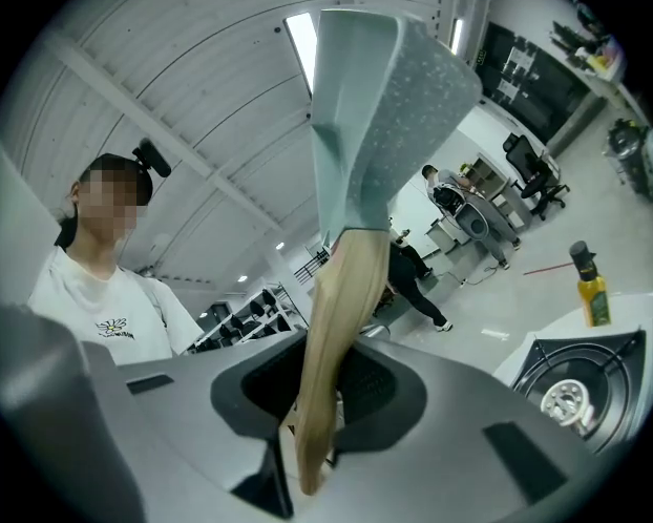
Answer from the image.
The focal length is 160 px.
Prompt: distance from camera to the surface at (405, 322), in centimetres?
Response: 233 cm

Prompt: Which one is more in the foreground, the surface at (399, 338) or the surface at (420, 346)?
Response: the surface at (420, 346)

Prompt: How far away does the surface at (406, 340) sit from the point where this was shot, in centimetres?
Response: 210 cm

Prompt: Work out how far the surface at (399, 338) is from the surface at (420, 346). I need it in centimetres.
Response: 59 cm

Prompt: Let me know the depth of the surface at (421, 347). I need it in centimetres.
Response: 169 cm

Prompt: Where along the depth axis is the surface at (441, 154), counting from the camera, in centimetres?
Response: 225 cm

